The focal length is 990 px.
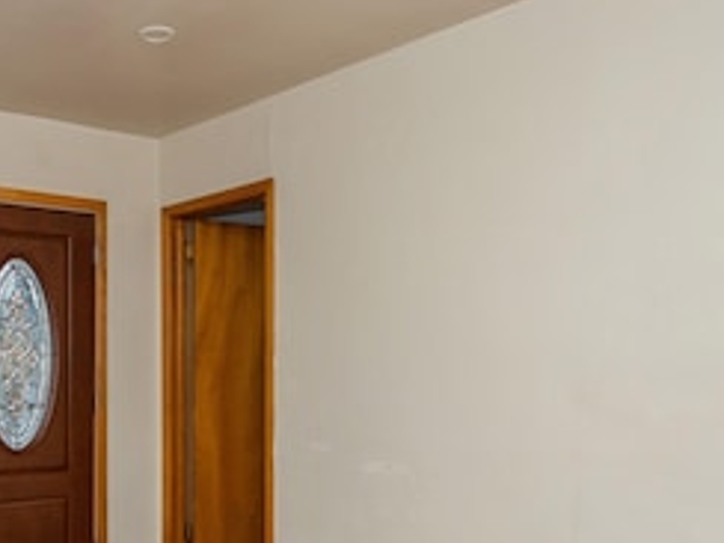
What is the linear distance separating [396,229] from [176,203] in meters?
1.60

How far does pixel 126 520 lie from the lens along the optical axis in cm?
518

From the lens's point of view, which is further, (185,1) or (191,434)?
(191,434)

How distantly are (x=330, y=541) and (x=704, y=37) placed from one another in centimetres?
242

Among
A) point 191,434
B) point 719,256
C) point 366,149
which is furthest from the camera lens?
point 191,434

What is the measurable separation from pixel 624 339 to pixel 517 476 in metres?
0.63

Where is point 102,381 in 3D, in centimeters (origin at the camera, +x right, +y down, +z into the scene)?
(-138, 58, 511)

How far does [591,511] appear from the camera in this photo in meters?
3.57

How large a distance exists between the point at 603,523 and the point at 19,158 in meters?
3.21

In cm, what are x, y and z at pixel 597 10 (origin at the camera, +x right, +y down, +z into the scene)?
(75, -86, 372)

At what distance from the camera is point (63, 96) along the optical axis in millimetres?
4620

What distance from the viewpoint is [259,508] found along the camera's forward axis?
5692 millimetres

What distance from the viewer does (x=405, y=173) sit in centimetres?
427

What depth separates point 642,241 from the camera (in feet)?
11.6

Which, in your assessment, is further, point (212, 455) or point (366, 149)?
point (212, 455)

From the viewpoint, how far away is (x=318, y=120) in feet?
15.2

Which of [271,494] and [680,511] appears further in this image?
[271,494]

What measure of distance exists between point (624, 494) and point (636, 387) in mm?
356

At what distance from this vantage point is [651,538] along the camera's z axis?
3.42 meters

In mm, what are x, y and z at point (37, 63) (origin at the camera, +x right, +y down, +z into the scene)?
(-1378, -889, 4110)

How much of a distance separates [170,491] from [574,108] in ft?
9.63

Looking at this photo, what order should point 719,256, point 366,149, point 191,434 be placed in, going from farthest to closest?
point 191,434 → point 366,149 → point 719,256

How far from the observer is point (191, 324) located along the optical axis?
5.47 m
